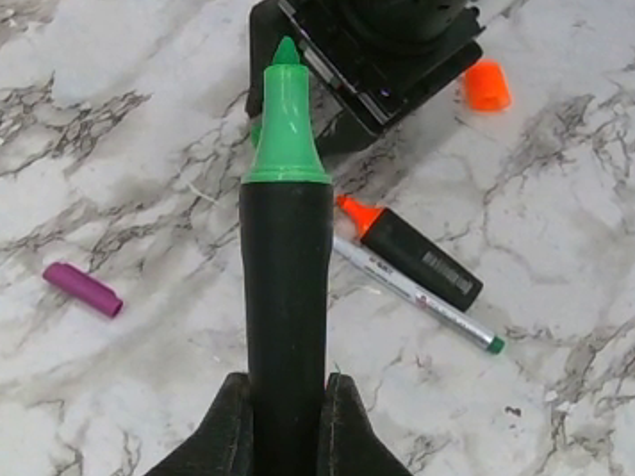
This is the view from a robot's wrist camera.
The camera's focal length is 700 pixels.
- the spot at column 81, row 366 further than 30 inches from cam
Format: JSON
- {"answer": false}
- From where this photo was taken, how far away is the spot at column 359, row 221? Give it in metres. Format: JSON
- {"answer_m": 0.410}
